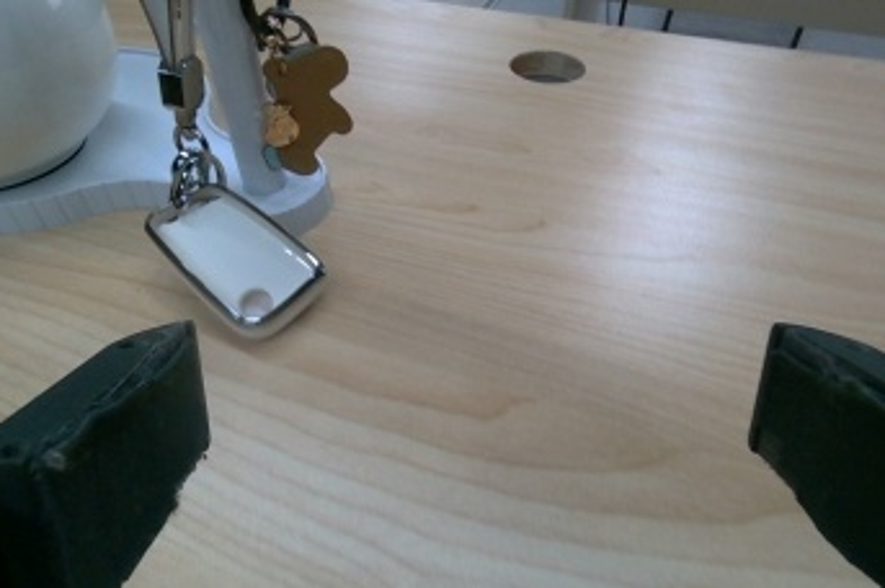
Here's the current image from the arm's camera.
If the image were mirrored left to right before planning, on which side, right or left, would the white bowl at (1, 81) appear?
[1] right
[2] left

1

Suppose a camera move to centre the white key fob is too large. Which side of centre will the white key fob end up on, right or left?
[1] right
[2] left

1

